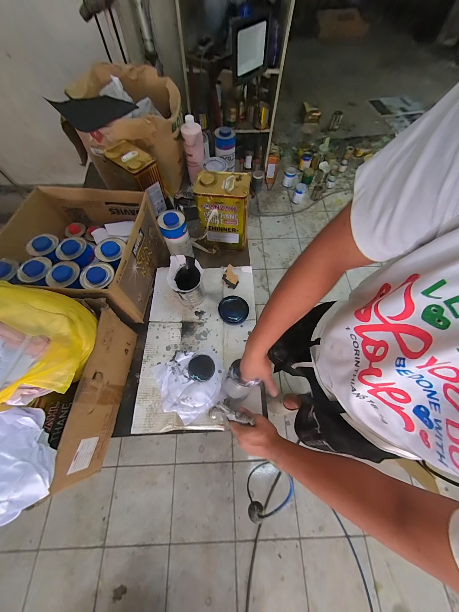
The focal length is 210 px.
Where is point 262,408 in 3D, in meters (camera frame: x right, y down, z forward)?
(0.094, 0.293, 0.607)

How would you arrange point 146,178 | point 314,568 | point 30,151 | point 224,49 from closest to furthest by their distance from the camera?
point 146,178 < point 314,568 < point 224,49 < point 30,151

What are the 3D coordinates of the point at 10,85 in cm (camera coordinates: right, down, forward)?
(-127.5, -128.4, 123.9)

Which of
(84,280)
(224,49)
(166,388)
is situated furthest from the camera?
(224,49)

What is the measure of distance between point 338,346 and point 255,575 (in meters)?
1.23

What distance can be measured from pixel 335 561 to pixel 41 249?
1.65 meters

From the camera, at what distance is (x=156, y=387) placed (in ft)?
1.98

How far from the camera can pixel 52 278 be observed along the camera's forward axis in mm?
531

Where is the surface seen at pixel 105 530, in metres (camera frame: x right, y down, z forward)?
(-0.573, 1.035, 0.984)

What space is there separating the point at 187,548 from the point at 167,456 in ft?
1.20

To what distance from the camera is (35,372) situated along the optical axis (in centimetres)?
32.8

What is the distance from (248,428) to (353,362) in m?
0.29

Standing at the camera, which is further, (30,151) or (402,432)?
(30,151)

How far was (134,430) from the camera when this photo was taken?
21.83 inches

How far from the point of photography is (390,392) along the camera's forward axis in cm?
28.2

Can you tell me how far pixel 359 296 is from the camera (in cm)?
36.2

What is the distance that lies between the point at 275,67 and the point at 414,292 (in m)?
1.83

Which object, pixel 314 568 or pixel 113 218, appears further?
pixel 314 568

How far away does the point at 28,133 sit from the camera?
1443 mm

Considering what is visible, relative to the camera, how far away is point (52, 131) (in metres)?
1.44

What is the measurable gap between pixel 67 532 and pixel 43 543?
8.7cm

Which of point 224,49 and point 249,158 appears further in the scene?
point 249,158

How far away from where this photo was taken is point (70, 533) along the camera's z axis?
3.178ft
